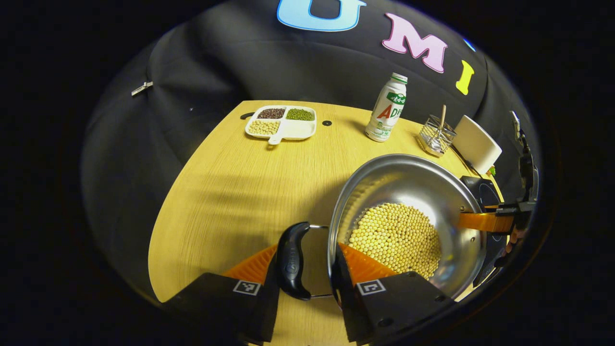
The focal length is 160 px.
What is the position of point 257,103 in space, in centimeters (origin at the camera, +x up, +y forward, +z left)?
(29.4, 46.7, 17.4)

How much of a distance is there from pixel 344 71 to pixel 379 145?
364 mm

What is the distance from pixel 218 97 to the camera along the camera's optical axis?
0.46 metres

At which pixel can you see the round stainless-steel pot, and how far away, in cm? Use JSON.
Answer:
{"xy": [408, 187], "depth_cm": 21.6}

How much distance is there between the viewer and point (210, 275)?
6.2cm

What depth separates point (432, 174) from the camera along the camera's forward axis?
192 millimetres

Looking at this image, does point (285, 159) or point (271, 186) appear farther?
point (285, 159)

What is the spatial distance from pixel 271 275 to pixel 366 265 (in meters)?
0.07

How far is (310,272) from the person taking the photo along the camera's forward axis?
152 millimetres

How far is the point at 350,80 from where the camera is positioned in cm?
46.3

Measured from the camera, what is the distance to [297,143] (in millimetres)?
318

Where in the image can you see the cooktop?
(488, 193)

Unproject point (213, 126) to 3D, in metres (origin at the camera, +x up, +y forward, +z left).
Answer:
(0.255, 0.561, 0.416)

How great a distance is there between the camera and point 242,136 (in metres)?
0.32

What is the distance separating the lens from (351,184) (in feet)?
0.52

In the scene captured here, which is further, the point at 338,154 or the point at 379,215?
the point at 338,154

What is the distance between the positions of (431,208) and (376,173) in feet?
0.52

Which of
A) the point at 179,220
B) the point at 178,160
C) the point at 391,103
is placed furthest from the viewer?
the point at 178,160

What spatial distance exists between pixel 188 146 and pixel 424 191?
2.564ft
